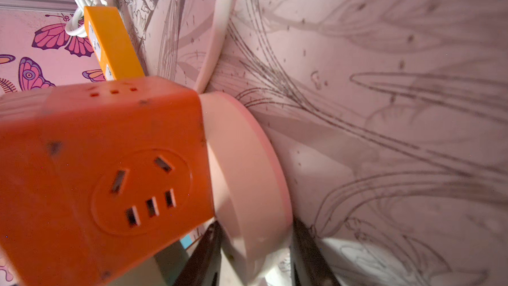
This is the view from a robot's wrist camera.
1. Homework: in the wrist camera image, how far above or below the gripper axis is the orange cube adapter at pixel x=100, y=185?
up: 43 millimeters
2. How far left/right must the TCP travel to sit in line with the orange cube adapter at pixel x=100, y=185?
left: 52 millimeters
